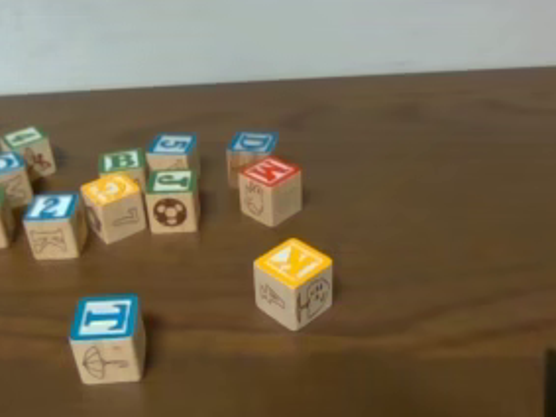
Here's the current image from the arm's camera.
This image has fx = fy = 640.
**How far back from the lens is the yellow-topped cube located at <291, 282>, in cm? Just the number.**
31.9

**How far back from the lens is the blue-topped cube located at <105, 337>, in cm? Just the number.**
28.9

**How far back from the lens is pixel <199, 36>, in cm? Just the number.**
58.8

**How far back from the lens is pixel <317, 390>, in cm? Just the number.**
30.2

